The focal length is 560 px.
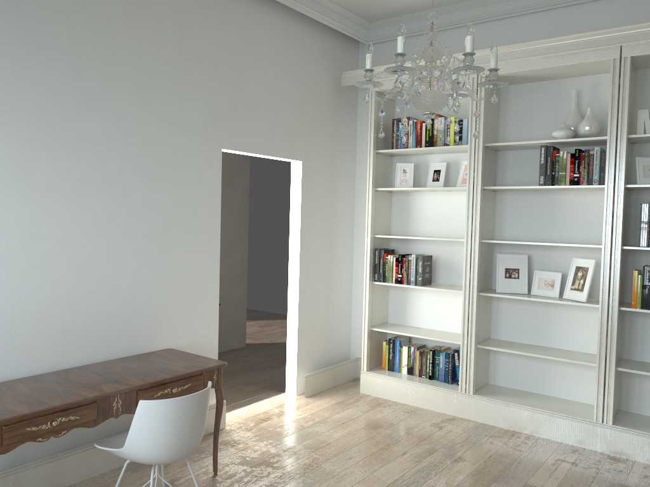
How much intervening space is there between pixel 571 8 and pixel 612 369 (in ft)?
8.67

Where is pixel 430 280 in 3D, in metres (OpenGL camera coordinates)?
(0.90, -0.32, -4.80)

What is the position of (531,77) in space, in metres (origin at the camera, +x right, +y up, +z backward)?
(1.55, 1.25, -4.23)

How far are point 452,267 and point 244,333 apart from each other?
2826 millimetres

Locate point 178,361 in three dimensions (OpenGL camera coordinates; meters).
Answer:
(-0.86, -0.69, -3.29)

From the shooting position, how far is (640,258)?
3968 mm

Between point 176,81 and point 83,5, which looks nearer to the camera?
point 83,5

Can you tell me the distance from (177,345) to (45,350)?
0.90 metres

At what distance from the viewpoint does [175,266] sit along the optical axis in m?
3.74

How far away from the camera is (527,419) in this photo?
4.08 metres

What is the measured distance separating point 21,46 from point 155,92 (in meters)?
0.82

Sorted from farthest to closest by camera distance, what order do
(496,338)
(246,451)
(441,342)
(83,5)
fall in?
1. (441,342)
2. (496,338)
3. (246,451)
4. (83,5)

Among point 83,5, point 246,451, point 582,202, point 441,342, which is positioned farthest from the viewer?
point 441,342

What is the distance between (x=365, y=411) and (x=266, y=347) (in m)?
2.37

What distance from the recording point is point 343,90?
17.0 ft

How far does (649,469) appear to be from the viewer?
3.54m

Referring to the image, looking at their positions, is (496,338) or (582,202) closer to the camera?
(582,202)

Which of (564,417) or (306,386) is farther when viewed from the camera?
(306,386)

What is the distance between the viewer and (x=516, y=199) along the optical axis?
448 centimetres

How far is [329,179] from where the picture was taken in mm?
5065

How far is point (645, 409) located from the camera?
3966mm

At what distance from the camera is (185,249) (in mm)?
3800

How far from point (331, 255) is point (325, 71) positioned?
1633 mm
